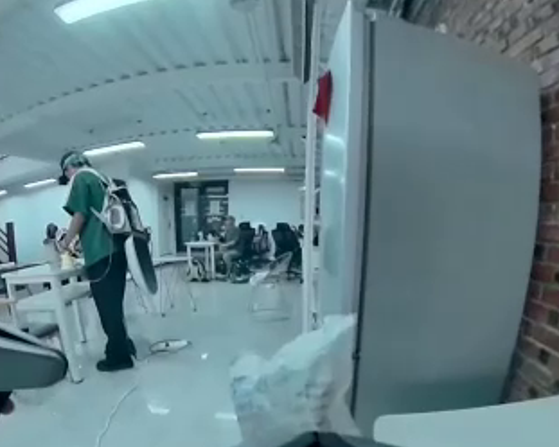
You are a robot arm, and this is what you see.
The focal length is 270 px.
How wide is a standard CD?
About 12 cm.
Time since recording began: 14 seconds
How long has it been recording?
It has been recording for 14 seconds.
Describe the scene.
A bright indoor workspace has white tables, chairs and a shiny pale floor under long ceiling lights. Someone in a green top with a backpack stands at a table on the left, while someone else sits further back. A large grey cabinet or fridge stands on the right beside a brick wall.
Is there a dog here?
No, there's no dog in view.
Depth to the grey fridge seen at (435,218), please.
55.3 centimeters
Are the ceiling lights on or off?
On.
